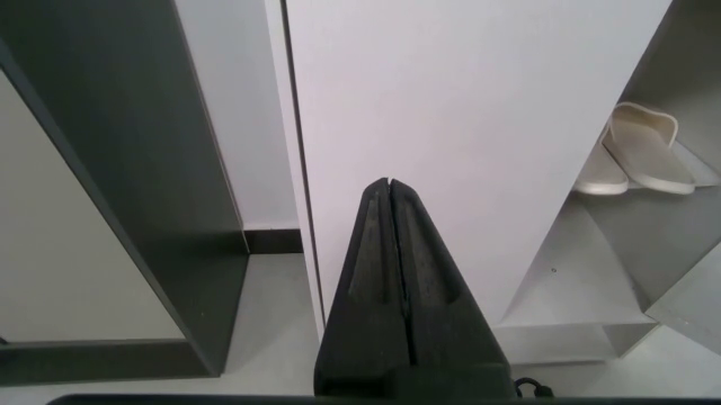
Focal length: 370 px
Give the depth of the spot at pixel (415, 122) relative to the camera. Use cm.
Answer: The depth is 33.8 centimetres.
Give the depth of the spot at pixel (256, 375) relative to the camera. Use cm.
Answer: The depth is 68.1 centimetres.
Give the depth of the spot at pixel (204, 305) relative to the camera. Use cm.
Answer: The depth is 60.9 centimetres.
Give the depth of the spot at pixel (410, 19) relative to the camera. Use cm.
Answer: The depth is 27.3 centimetres.
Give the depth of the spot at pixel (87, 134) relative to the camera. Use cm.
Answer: The depth is 34.9 centimetres.
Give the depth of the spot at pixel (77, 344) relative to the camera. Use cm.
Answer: The depth is 57.4 centimetres.
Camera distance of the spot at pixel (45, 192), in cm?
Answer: I'd estimate 35.9 centimetres.
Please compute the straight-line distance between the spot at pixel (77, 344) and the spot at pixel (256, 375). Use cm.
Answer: approx 28.9 centimetres
